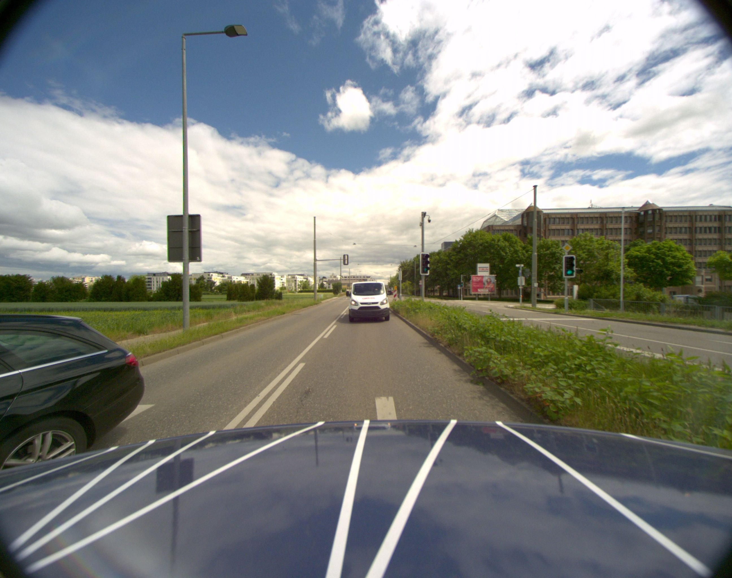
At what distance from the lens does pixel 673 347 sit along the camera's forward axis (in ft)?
22.8

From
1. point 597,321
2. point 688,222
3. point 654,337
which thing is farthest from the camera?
point 688,222

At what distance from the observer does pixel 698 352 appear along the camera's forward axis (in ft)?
20.8

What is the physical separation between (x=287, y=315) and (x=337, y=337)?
7525 millimetres

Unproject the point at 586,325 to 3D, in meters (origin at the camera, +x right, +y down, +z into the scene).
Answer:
(9.44, 1.45, 11.08)

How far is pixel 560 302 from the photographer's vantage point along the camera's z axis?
2346cm

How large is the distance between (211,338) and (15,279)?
70471 mm

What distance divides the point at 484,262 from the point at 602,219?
45384 mm

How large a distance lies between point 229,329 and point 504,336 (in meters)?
9.22

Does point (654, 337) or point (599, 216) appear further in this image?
point (599, 216)

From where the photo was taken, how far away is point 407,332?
31.6 ft

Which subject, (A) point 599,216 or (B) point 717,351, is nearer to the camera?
(B) point 717,351

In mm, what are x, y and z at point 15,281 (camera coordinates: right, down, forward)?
(-63299, -1791, 46299)

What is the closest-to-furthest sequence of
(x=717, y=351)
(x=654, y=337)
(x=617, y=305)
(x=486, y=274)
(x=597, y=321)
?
(x=717, y=351), (x=654, y=337), (x=597, y=321), (x=617, y=305), (x=486, y=274)

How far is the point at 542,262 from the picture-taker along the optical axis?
39658 mm

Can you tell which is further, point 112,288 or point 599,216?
point 599,216

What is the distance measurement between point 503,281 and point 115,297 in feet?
229

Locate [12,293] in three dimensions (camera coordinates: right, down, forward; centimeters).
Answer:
(-6451, 38, 4667)

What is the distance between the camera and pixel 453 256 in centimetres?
5340

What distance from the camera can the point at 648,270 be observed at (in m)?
40.9

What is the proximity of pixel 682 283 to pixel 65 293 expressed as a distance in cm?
10297

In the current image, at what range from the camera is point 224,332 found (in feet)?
29.7

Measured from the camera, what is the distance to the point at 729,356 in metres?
6.04
